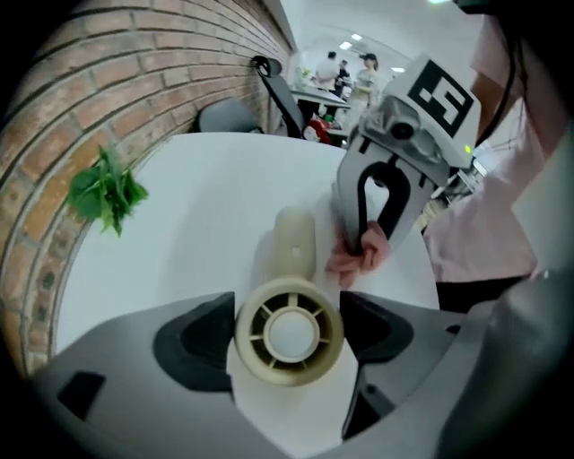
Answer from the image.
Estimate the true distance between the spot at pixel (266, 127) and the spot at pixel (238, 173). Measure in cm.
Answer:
140.6
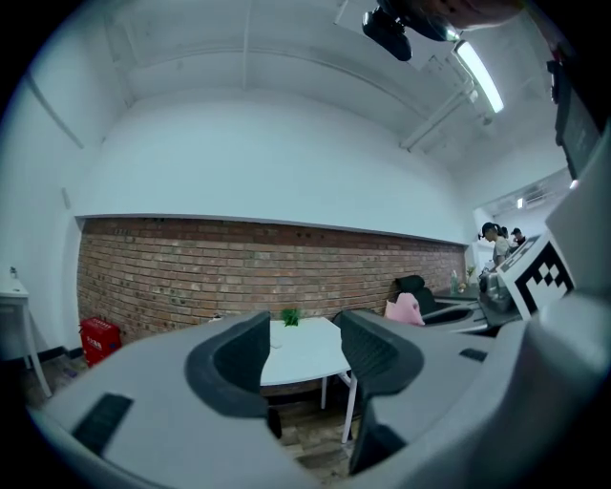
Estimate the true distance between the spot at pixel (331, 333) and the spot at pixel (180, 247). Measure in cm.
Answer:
111.5
